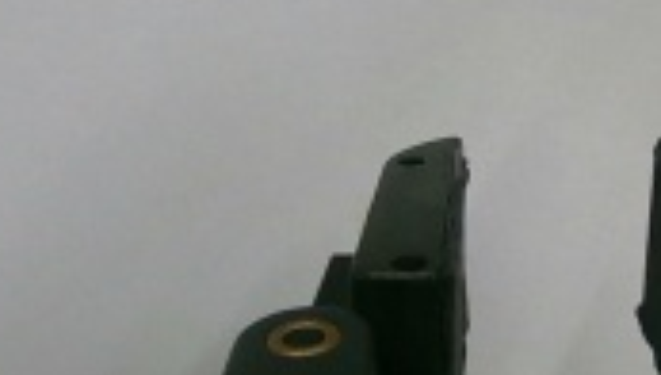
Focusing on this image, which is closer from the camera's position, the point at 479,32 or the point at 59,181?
the point at 59,181

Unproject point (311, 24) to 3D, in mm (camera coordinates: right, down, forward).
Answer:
(-3, -36, 195)

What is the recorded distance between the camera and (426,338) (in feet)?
0.255

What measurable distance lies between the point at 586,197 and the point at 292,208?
2.44 inches

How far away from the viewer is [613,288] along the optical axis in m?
0.162

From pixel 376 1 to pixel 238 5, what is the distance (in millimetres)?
31

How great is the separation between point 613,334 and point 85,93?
11.7 cm

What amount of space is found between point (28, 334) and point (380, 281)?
0.097 m

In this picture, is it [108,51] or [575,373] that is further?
[108,51]

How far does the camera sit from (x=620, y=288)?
162mm

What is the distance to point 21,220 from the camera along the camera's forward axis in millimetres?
167

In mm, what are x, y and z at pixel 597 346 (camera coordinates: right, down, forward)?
(52, 31, 155)

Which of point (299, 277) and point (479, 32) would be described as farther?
point (479, 32)

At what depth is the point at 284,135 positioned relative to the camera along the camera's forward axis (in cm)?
17.9

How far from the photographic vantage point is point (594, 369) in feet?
0.501

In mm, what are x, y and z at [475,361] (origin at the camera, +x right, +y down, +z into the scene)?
(27, 33, 154)

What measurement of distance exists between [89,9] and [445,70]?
0.077 metres

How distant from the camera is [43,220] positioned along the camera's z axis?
0.168m

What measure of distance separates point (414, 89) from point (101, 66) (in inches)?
2.55

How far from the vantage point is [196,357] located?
15.3 centimetres

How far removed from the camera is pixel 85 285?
160 mm
